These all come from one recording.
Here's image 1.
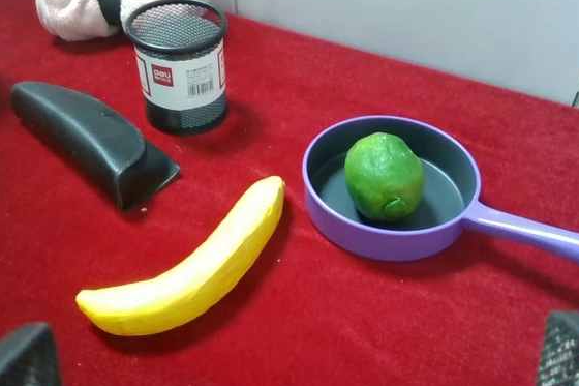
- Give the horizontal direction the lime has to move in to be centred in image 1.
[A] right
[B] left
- B
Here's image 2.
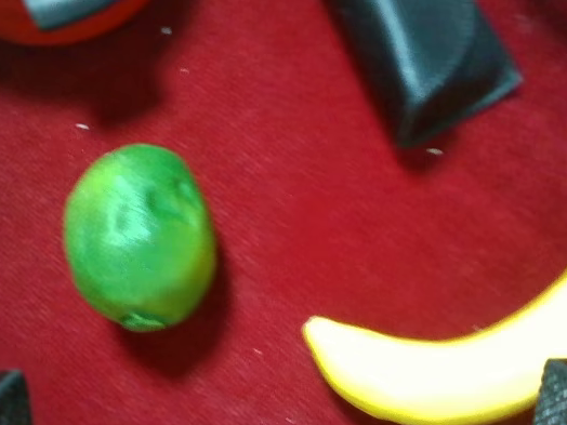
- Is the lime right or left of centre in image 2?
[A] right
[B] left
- B
